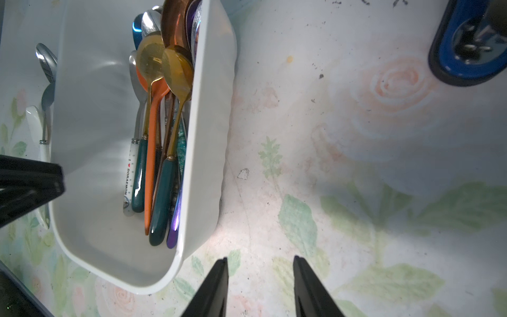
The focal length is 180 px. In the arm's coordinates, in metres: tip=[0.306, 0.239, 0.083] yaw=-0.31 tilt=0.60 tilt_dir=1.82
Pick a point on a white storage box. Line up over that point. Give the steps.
White storage box: pixel (101, 238)
Going straight down, the gripper lands at: (282, 225)
Error right in the picture ≈ -0.170 m
Error up in the picture ≈ -0.018 m
Picture right, in the arm's axes = (cos(yaw), sin(yaw)) = (cos(-0.31), sin(-0.31)) = (0.952, -0.305)
Picture up, in the arm's axes = (-sin(yaw), cos(yaw)) = (0.305, 0.952)
Move = error right × picture right + error up × picture up = -0.170 × (0.952, -0.305) + (-0.018) × (0.305, 0.952) = (-0.167, 0.035) m
Goal = tip + move = (0.306, 0.239) + (-0.167, 0.035) = (0.139, 0.274) m
Distance to move = √((-0.167)² + 0.035²) = 0.171 m
Already lined up (within 0.02 m)? 0.171 ≥ 0.02, so no
